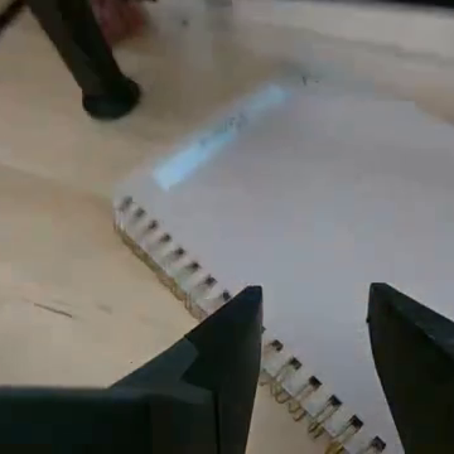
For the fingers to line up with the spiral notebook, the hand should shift 1.5 inches to the right.
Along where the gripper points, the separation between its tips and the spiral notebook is 2.2 inches.
